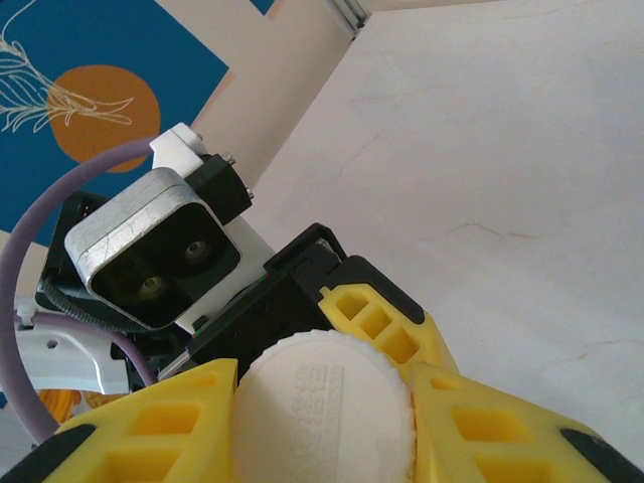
**How far is it from the fingertips to the white cap?**
about 2 cm

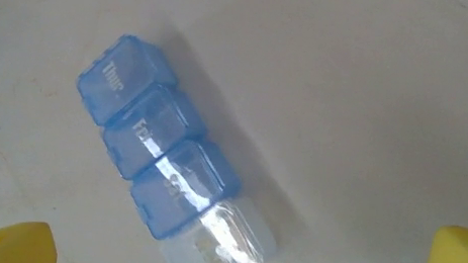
**How far is it from the fingertips to the translucent blue pill box located at (193, 176)?**
about 7 cm

